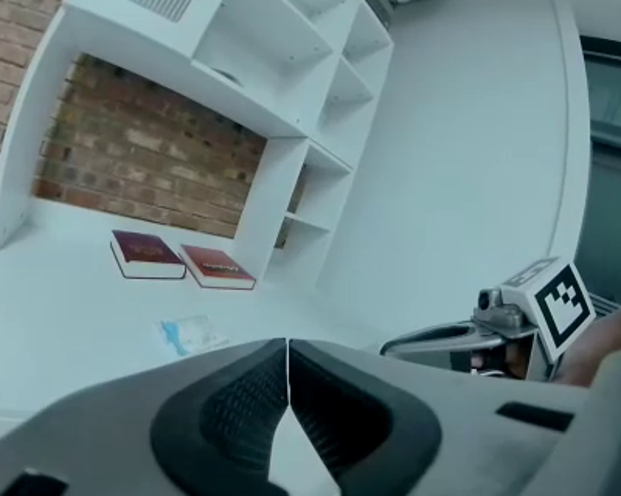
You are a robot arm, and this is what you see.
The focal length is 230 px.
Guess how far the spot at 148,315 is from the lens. about 14.7 inches
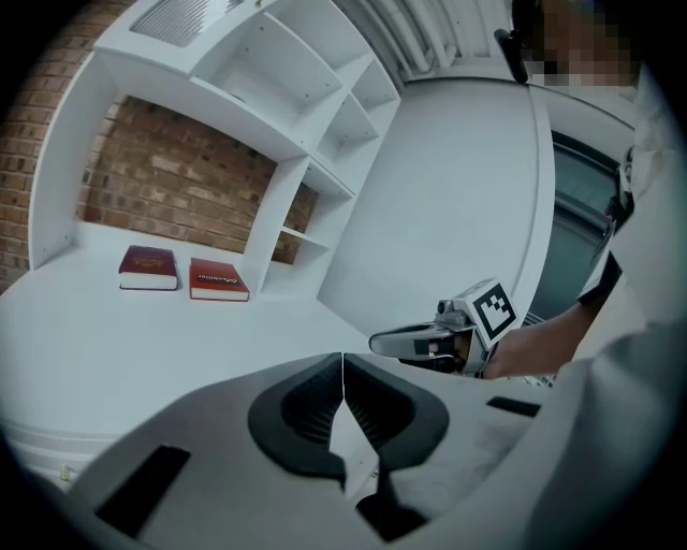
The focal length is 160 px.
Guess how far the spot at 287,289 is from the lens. about 27.7 inches
